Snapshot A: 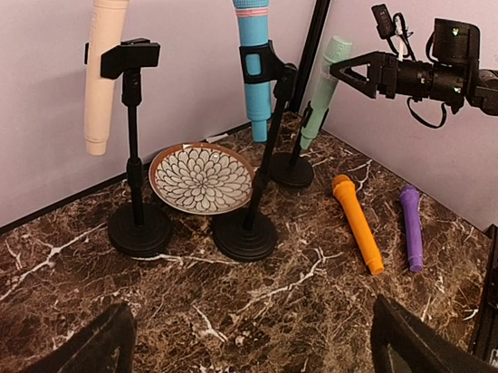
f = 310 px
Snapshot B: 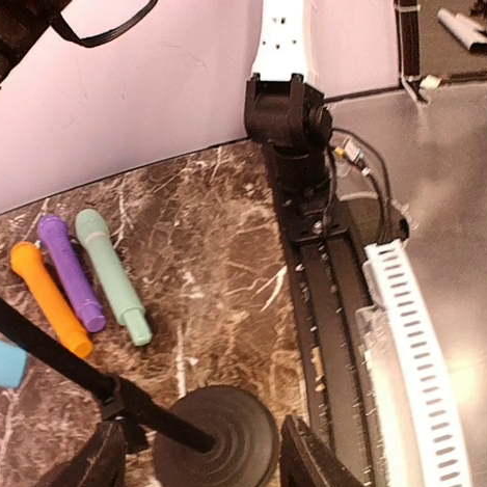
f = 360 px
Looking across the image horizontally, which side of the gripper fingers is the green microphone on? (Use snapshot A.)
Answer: Right.
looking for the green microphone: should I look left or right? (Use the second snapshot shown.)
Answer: Left.
